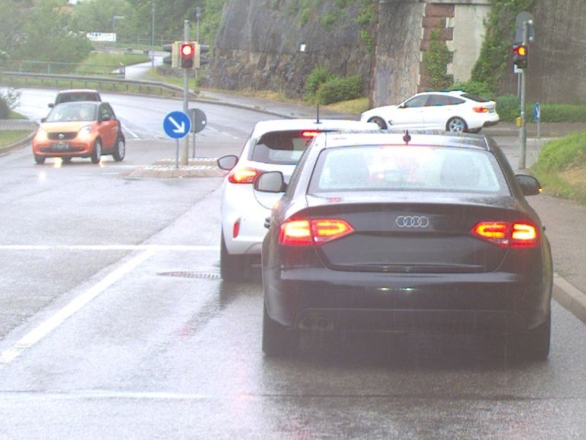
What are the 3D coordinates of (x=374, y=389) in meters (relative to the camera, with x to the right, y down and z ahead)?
(0.47, 0.97, 13.71)

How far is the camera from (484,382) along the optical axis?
13631mm

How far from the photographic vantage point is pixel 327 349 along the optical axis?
13963 mm

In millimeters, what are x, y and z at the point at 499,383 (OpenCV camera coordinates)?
(1181, 927, 13518)

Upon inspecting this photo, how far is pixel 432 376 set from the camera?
13720 millimetres

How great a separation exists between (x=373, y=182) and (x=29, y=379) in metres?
2.40

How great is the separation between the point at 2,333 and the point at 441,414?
449cm

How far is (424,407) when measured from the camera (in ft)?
38.1

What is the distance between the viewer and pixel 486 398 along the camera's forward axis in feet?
39.3

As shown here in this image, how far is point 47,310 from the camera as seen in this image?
16.6 meters

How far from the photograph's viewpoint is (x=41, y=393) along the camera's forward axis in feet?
39.9

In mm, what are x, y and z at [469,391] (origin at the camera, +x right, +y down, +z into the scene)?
(1022, 980, 13676)

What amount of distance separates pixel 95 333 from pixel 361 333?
212cm

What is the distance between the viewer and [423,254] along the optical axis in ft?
45.7

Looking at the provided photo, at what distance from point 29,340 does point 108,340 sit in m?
0.49

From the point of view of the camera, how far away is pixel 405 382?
13738mm
